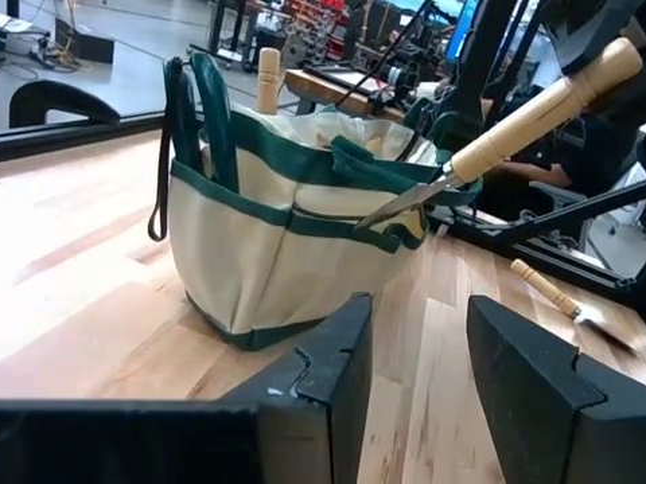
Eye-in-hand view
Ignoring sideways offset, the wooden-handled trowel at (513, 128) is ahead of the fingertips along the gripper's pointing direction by 0.119 metres.
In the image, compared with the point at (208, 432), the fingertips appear higher.
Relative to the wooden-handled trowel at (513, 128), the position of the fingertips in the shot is lower.
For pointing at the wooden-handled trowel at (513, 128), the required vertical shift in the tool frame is up.
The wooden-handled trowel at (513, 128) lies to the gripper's right.
